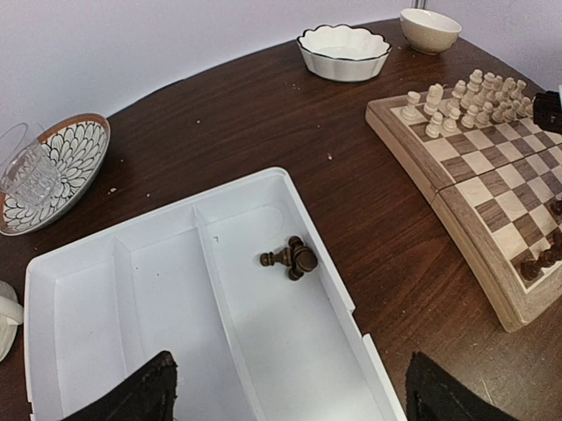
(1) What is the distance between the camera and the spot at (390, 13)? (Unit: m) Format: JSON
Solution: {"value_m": 0.575}
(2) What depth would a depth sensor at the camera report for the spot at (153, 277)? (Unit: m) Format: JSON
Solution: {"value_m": 0.238}
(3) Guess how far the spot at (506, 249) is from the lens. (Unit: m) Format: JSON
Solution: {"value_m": 0.209}
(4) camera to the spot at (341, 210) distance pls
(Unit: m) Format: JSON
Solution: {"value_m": 0.270}
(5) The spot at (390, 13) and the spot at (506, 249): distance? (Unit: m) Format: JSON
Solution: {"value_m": 0.648}
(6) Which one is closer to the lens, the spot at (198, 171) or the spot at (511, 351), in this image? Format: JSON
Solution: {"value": "spot at (511, 351)"}
